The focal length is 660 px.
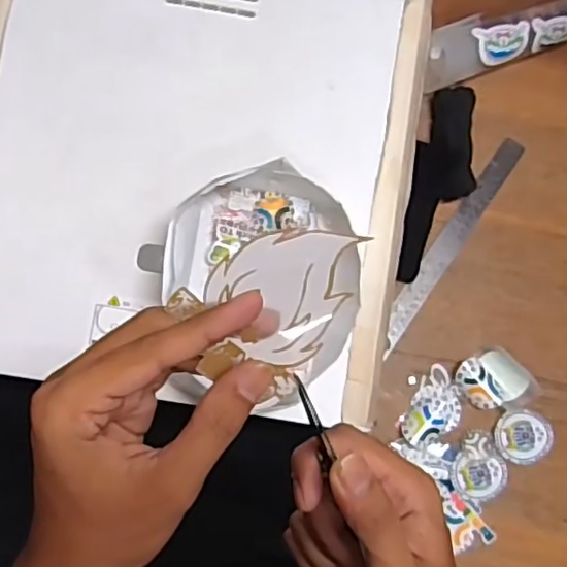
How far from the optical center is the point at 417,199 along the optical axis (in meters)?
0.801

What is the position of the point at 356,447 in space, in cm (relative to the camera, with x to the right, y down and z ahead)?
(3.3, 7.9, 30.9)

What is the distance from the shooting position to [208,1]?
0.632 m

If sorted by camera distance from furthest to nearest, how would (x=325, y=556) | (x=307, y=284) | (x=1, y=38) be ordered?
(x=1, y=38)
(x=325, y=556)
(x=307, y=284)

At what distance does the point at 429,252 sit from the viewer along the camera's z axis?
786 mm

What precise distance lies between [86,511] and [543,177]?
2.400ft

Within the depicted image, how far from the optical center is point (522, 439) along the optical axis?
0.745 metres

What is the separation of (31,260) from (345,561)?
0.383 metres

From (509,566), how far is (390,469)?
0.506 m

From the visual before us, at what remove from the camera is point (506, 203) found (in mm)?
812

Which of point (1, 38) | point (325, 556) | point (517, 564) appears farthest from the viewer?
point (517, 564)

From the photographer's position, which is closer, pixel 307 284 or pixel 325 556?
pixel 307 284

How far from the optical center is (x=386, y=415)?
2.425ft

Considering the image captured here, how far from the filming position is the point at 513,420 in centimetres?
75.1

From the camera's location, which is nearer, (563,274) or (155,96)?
(155,96)

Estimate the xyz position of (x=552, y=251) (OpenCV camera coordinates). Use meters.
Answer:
(0.309, -0.032, 0.812)

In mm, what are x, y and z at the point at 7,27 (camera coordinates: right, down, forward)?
(-251, -228, 600)

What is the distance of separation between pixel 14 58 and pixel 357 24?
310mm

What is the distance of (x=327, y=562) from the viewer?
0.326 metres

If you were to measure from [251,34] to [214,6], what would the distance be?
4.3 centimetres

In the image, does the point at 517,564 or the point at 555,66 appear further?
the point at 555,66

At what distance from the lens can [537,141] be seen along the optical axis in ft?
2.764

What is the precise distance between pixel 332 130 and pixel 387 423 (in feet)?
1.069
